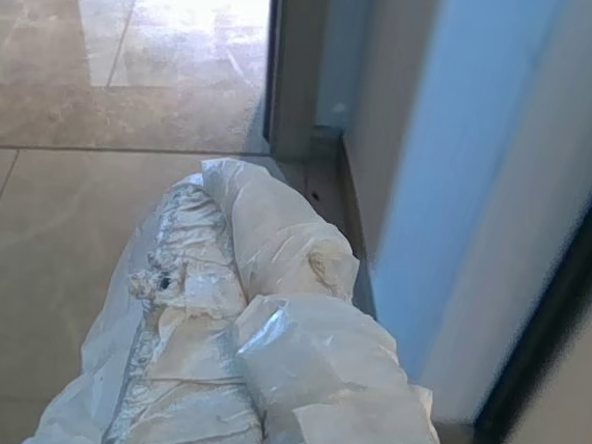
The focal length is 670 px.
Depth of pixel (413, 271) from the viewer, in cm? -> ~92.2 cm
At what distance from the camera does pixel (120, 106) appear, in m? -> ~1.540 m
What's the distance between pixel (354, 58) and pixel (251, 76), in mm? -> ~429 mm
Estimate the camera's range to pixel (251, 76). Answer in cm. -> ~168.0 cm
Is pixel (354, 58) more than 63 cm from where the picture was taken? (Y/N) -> Y
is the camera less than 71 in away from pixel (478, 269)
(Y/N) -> Y
